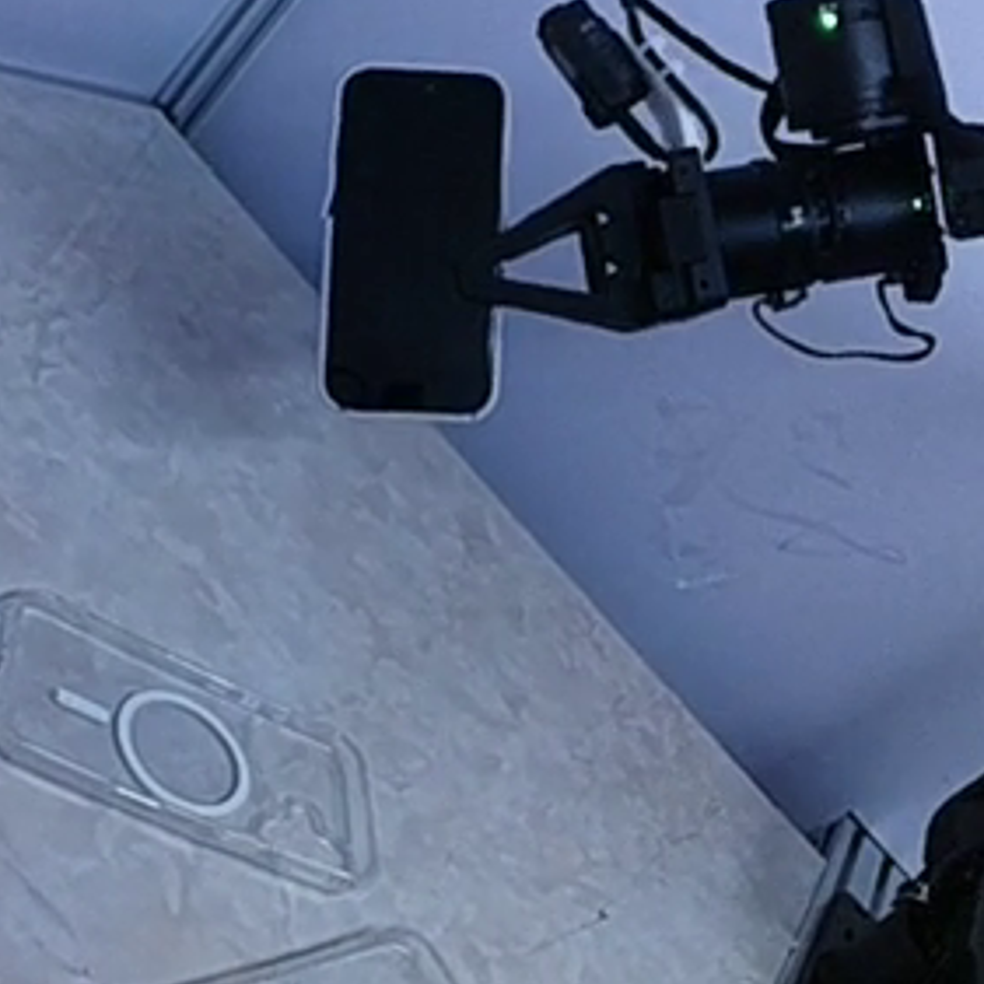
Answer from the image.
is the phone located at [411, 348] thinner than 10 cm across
yes
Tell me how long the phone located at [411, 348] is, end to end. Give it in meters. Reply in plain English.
In real life, the phone located at [411, 348] is about 0.139 m long.
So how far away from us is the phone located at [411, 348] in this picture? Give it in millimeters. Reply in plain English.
The depth of the phone located at [411, 348] is 491 mm.
